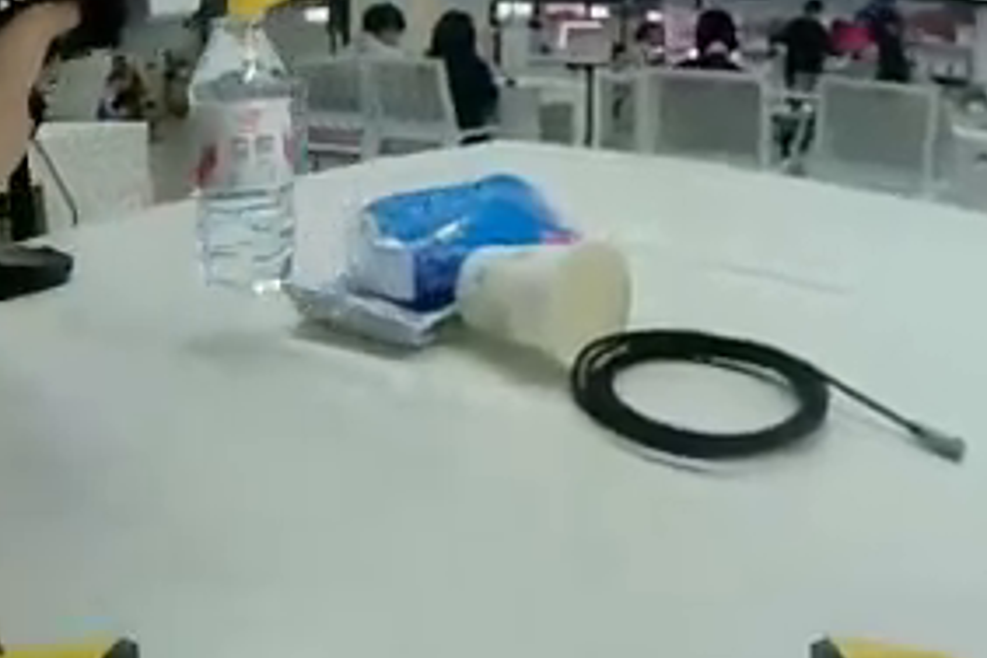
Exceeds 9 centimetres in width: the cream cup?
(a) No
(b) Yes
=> a
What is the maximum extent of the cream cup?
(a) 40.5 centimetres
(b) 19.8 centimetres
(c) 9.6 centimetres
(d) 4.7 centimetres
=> c
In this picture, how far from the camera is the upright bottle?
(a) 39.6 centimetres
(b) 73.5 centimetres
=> a
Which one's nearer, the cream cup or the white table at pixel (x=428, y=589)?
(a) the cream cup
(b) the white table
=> b
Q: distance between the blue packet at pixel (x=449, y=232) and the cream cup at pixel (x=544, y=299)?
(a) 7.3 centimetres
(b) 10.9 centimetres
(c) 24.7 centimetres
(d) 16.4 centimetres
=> b
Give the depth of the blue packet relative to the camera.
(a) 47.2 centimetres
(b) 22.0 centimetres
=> a
